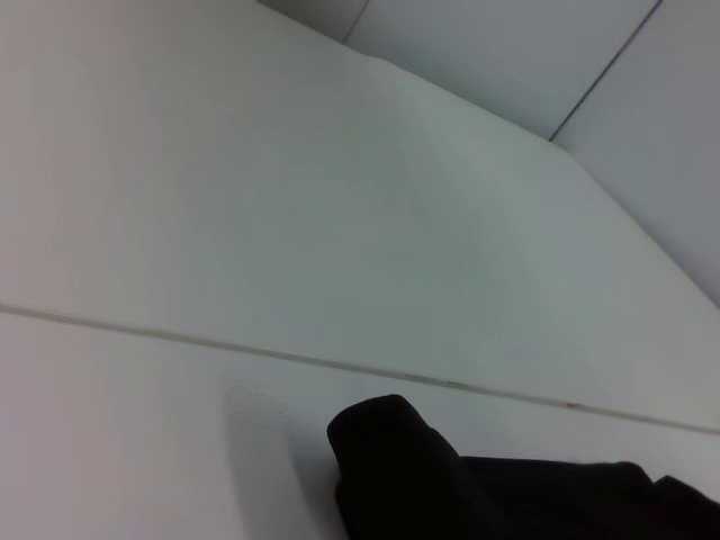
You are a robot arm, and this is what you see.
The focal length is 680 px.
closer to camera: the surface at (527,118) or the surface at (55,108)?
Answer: the surface at (55,108)
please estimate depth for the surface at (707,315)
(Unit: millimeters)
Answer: ~823 millimeters
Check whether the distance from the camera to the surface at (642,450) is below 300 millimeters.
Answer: no
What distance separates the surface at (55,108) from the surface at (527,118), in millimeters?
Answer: ~833 millimeters
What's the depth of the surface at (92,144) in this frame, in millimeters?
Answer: ~385 millimeters
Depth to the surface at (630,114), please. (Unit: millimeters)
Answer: ~1023 millimeters
